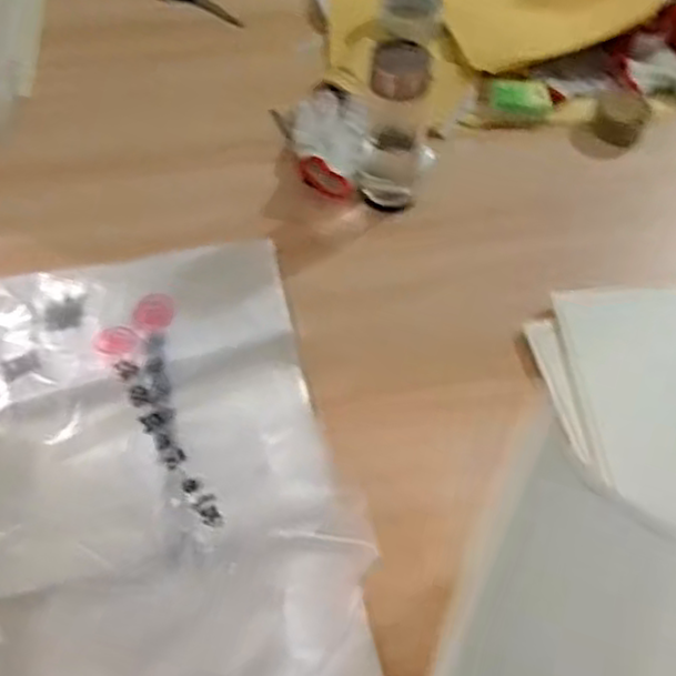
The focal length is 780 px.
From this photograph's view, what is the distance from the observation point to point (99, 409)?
720 millimetres

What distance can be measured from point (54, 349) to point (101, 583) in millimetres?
248

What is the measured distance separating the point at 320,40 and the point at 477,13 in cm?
23.3

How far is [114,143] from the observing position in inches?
36.78

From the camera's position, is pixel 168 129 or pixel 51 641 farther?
pixel 168 129

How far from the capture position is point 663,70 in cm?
100.7

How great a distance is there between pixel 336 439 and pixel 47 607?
0.867ft

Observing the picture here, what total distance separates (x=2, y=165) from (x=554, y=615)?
76.1 cm

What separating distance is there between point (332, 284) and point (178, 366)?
0.594 feet

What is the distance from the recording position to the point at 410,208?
91.6 centimetres

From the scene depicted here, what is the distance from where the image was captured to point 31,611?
2.003 feet

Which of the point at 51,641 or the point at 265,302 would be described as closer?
the point at 51,641

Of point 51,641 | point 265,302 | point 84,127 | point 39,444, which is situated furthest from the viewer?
point 84,127

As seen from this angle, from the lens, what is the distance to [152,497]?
660 millimetres

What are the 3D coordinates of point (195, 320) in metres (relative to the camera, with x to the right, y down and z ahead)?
(-0.140, -0.020, 0.782)

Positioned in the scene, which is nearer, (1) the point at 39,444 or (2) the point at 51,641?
(2) the point at 51,641

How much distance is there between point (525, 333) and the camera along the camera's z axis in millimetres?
772

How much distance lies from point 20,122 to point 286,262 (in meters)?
0.384

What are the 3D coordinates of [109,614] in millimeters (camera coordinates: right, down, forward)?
(-166, 200, 597)

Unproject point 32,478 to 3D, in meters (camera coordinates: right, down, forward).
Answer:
(-0.257, 0.117, 0.686)

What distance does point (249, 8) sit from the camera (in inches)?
43.70

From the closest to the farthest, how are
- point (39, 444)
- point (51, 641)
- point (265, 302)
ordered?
1. point (51, 641)
2. point (39, 444)
3. point (265, 302)

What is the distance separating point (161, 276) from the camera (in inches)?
32.22
